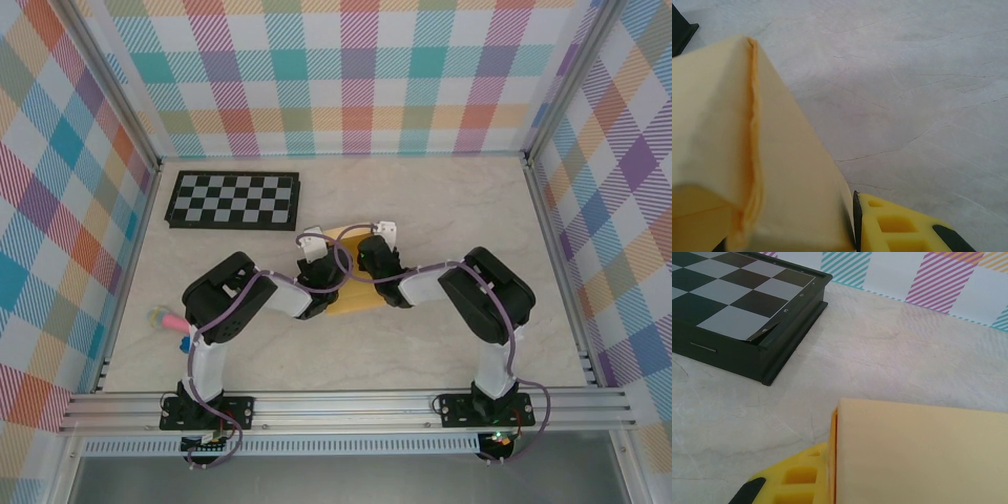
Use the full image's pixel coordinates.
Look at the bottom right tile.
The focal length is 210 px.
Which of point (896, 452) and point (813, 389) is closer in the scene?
point (896, 452)

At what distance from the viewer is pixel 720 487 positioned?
0.120 metres

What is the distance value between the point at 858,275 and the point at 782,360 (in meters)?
0.279

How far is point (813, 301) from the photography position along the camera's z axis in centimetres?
23.2

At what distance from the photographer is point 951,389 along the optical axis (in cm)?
22.4

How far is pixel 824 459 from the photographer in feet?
0.238

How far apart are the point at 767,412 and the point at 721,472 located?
0.164ft

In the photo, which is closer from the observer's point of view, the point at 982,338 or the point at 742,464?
the point at 742,464

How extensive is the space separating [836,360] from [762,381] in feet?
0.261

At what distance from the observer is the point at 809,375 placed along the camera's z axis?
0.198 meters

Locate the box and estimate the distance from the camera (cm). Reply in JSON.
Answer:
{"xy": [924, 452], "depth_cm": 6.1}

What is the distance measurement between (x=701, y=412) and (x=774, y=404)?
0.171 feet

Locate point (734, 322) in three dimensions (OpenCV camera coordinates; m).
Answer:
(-0.083, -0.045, 0.166)

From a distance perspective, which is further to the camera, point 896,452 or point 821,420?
point 821,420

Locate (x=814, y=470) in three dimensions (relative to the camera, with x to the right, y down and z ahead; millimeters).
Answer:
(-7, 30, 68)

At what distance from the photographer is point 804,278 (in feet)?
0.841

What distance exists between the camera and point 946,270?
353 mm

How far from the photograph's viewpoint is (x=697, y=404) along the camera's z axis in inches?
6.08
